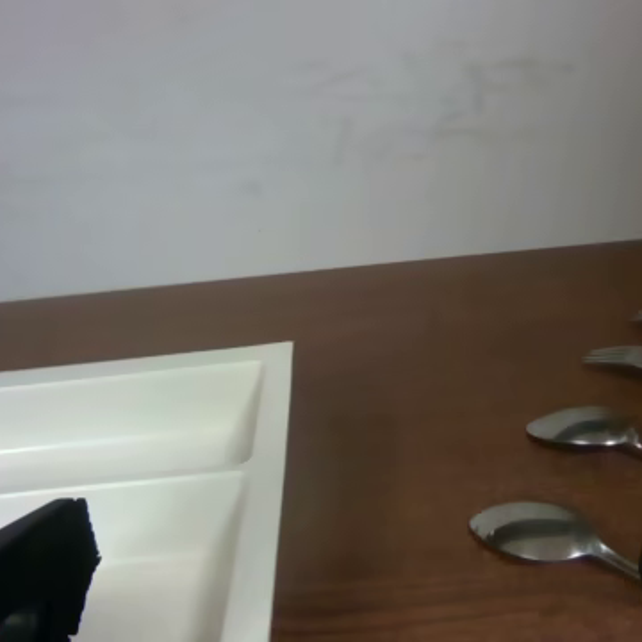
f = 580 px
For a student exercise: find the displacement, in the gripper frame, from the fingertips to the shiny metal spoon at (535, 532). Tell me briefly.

Should be 9.1 cm to the right, 15.9 cm down and 16.0 cm forward.

